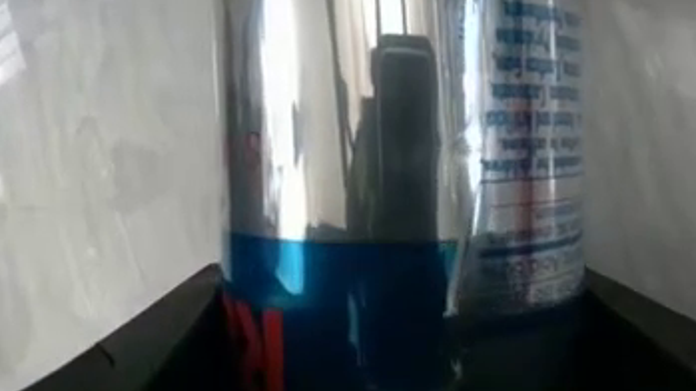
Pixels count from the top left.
So how far is the spot at (669,172) from the spot at (489,330) (inches)? Answer in JSON.
Answer: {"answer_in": 2.1}
Determine the additional camera distance of the spot at (56,12) over the spot at (669,172). Measure in inches. Answer in JSON.
Answer: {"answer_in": 1.8}
depth of the spot at (489,330)
Measure in inches. Answer in JSON.
Answer: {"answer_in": 2.9}
how far away is the spot at (395,176) from the camera in this shot
Measure in inches. Answer in JSON.
Answer: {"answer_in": 2.8}
Estimate the distance from the camera to the spot at (397,94). Measure in inches. Answer in JSON.
Answer: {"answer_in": 2.8}
If I'm looking through this camera, how far away is the spot at (46,306) (inches)? Answer in JSON.
Answer: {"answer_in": 6.2}
is the camera less than 14 inches away from the spot at (32,126)
Answer in JSON.
Answer: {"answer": true}
